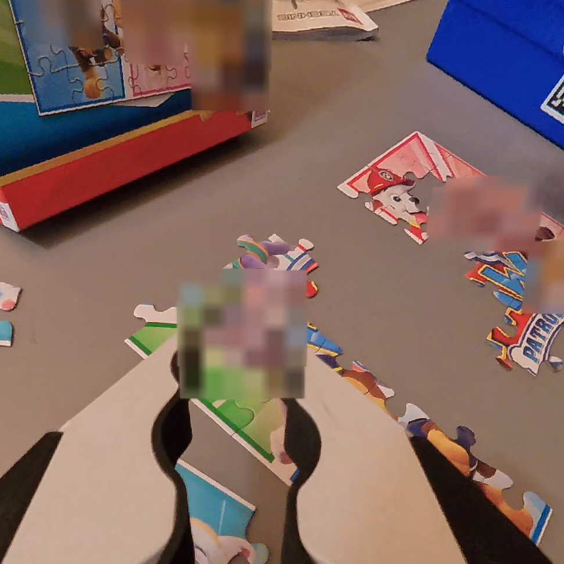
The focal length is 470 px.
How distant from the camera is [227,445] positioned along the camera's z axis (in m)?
0.188

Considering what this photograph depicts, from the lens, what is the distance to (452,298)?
292mm

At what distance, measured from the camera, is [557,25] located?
432 mm

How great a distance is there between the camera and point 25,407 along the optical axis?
6.91 inches

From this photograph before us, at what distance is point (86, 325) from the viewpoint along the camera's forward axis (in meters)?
0.211

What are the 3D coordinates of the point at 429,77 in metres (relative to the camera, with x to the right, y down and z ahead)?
(0.129, -0.170, 0.487)

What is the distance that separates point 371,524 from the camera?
70mm

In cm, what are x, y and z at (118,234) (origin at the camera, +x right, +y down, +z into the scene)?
(-8.7, -2.2, 25.5)

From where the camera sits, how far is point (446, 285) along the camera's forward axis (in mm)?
299

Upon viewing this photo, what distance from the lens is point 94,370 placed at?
7.72 inches

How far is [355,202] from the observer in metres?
0.332

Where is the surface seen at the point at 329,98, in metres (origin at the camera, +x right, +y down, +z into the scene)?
(0.035, -0.133, 0.412)
